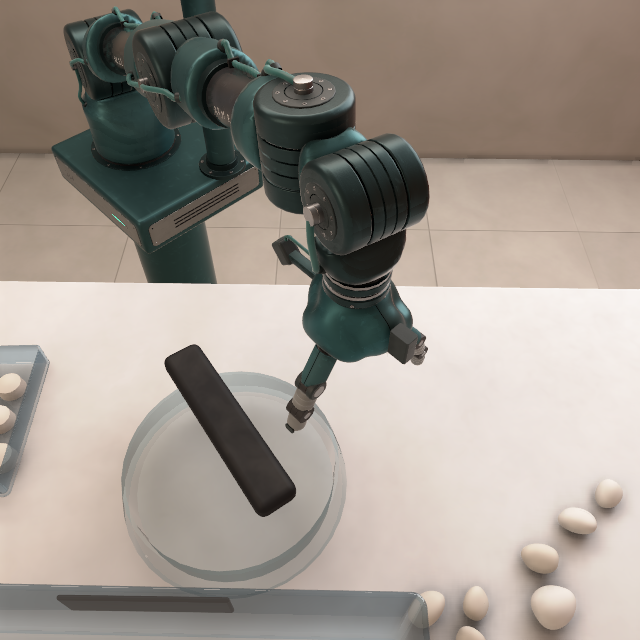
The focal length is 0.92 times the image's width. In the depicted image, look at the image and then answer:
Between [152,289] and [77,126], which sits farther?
[77,126]

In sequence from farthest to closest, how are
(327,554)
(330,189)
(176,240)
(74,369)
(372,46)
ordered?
(372,46) > (176,240) > (74,369) > (327,554) > (330,189)

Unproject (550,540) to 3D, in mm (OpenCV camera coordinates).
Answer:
(267, 256, 690)

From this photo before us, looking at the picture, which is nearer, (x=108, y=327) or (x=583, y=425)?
(x=583, y=425)

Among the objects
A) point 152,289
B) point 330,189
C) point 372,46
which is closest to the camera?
point 330,189

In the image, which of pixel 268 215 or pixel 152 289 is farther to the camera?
pixel 268 215

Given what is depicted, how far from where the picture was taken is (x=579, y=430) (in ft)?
2.551

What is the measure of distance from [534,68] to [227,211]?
1.233 metres

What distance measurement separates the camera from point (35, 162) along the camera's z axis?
243.0 cm

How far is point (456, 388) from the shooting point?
81.6 cm

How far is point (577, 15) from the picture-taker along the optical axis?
1.996 m

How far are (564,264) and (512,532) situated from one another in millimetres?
1597

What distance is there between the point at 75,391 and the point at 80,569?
0.240m

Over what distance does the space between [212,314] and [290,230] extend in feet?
4.389

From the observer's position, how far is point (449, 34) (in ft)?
6.733

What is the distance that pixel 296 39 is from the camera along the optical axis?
2073 millimetres

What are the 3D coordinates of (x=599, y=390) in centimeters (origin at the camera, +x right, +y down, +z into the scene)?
(38.3, 9.7, 81.5)

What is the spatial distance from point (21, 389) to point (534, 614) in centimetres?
68.5

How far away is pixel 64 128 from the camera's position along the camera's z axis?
2.369 m

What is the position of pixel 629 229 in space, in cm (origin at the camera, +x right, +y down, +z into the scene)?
(114.6, -33.5, 220.3)

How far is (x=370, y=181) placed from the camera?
406 millimetres

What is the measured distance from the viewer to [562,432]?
2.544 feet

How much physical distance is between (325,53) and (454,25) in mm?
451
